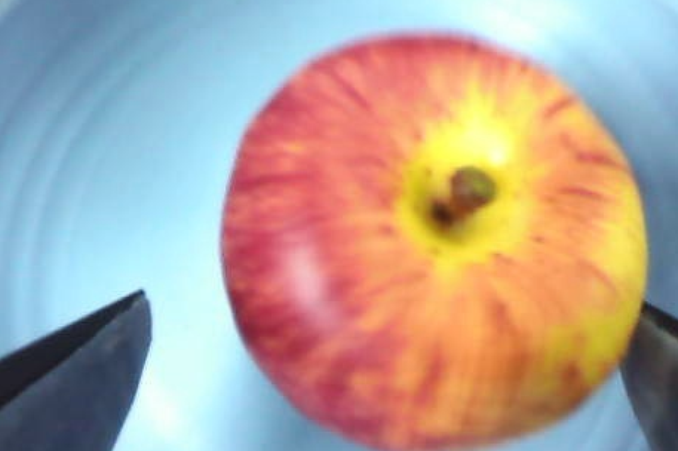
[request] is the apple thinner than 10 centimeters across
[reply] yes
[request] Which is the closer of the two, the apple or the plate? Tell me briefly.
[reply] That's the apple.
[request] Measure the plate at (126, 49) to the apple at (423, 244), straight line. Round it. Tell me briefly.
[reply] Approximately 12 centimeters.
